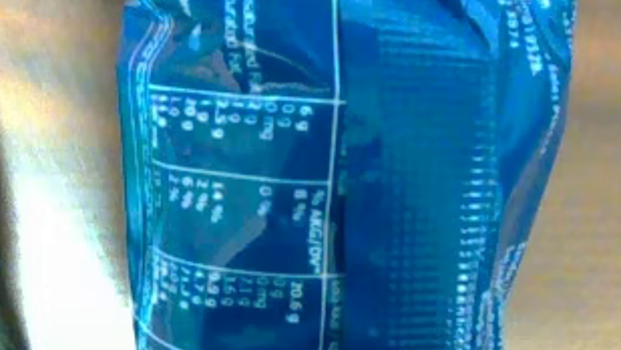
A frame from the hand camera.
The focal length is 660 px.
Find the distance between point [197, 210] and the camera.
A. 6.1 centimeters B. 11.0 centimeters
A

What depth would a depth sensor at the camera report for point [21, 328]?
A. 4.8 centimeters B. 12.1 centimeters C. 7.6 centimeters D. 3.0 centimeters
B

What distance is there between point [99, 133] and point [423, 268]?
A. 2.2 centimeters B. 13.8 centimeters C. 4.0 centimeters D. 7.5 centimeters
D

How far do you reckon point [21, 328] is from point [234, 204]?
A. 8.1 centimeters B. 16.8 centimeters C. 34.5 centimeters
A

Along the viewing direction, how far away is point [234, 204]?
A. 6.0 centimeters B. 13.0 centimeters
A

